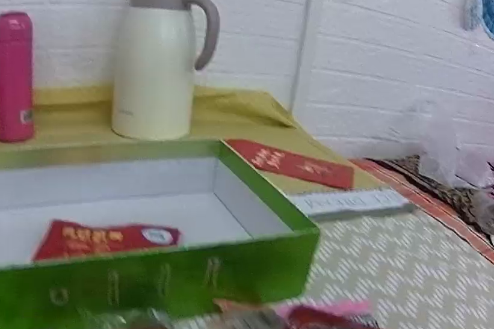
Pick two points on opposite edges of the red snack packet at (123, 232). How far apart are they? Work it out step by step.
Actual size ≈ 12.7 cm
Edges: (41, 241), (171, 228)
Size in pixels = √((171 − 41)² + (241 − 228)²) = 131 px
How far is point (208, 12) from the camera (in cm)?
59.6
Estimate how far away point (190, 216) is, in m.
0.48
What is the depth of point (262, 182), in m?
0.43
